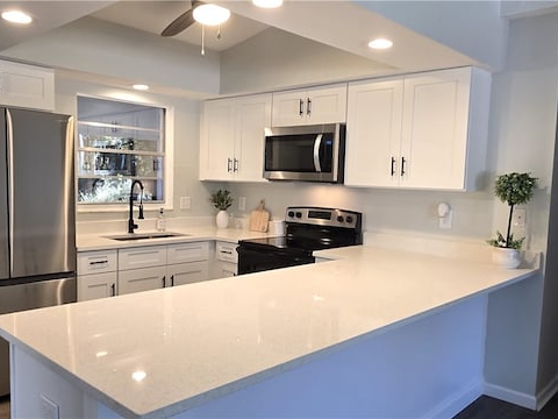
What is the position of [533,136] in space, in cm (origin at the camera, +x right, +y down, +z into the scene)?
(151, -43, 281)

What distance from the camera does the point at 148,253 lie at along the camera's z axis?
3.61m

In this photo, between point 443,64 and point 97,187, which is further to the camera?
point 97,187

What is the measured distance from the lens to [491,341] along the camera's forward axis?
3020 mm

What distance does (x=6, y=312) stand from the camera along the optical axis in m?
2.77

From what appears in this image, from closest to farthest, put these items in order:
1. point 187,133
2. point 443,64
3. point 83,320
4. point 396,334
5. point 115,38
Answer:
point 83,320
point 396,334
point 443,64
point 115,38
point 187,133

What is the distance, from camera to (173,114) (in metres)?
4.33

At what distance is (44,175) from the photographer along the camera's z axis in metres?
2.89

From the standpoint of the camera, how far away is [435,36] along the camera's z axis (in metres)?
2.21

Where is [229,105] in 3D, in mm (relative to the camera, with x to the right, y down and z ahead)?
(-437, -922, 4231)

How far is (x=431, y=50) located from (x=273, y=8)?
3.25 ft

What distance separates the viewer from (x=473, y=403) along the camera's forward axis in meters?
2.91

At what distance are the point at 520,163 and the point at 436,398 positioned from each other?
146 cm

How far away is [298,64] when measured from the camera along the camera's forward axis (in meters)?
3.57

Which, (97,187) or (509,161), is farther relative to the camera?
(97,187)

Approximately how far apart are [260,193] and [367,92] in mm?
1574

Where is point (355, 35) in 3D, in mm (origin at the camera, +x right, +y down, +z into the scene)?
(345, -788, 2159)

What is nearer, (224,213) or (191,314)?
(191,314)

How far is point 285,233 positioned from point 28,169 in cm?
203

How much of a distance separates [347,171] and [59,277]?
201 cm

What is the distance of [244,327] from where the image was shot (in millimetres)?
1537

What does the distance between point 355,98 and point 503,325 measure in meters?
1.76

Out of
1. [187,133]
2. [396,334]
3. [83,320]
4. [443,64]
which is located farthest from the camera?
[187,133]
